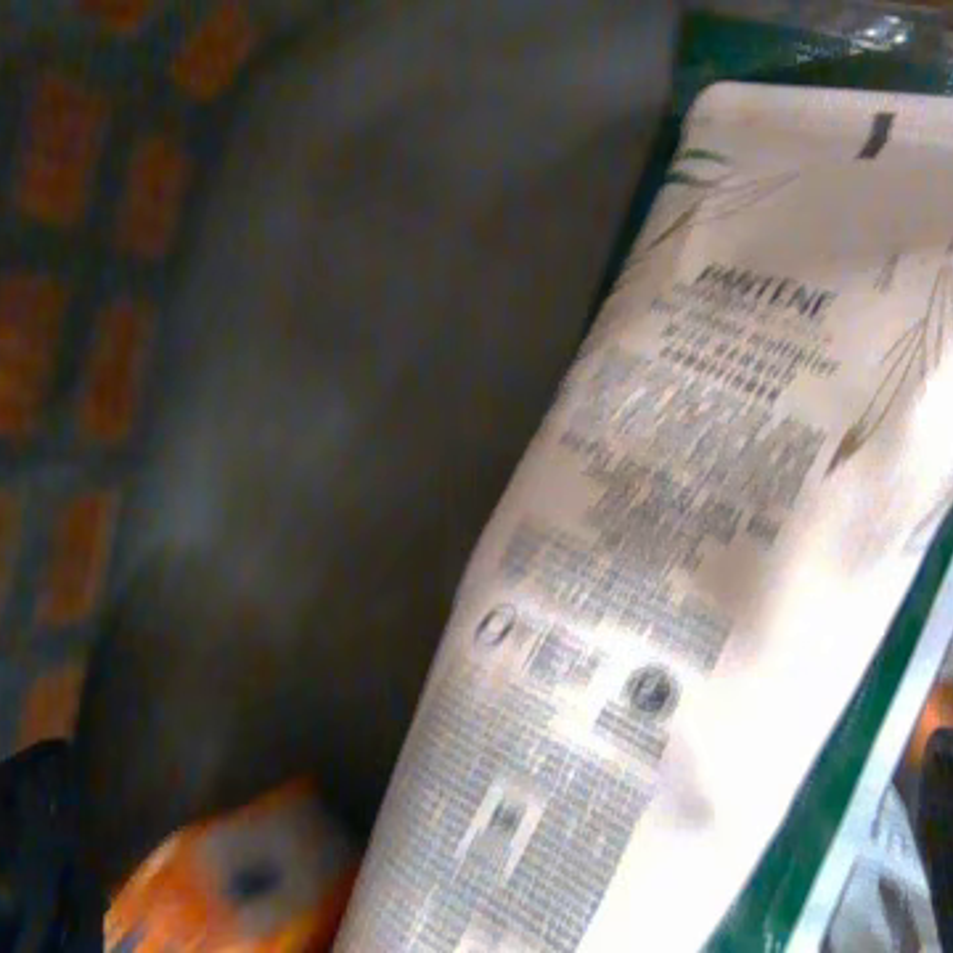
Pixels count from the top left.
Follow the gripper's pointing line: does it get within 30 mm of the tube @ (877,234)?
no

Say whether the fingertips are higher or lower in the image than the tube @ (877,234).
lower

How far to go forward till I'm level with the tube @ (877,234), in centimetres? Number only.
6.1

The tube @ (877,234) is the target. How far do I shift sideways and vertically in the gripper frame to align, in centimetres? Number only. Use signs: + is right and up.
(5.7, 4.8)

